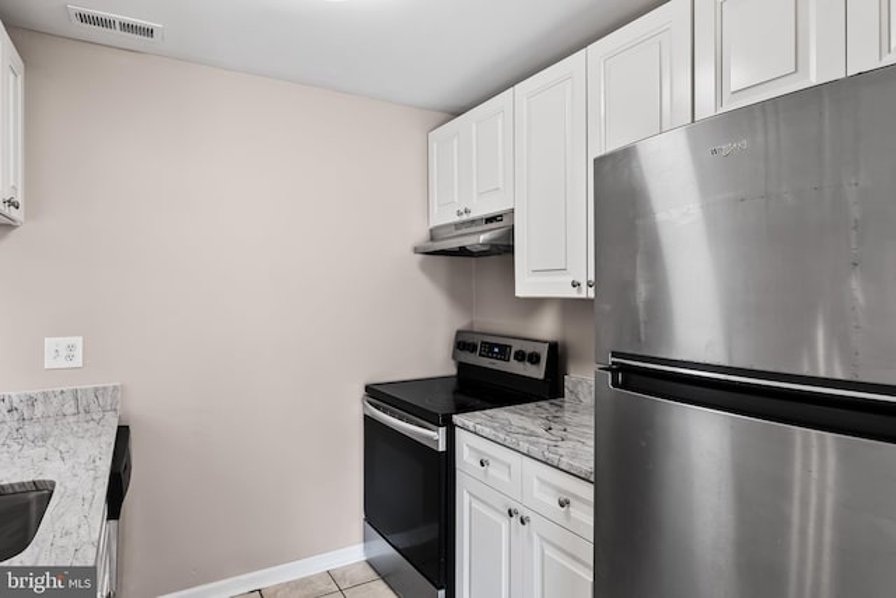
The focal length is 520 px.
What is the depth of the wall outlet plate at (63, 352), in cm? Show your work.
Edges: (43, 352), (83, 352)
Real span ≈ 15.0 cm
Span in pixels = 83 - 43 = 40 px
Depth = focal length · real span / span in pixels = 520 · 15.0 / 40 = 195.0 cm
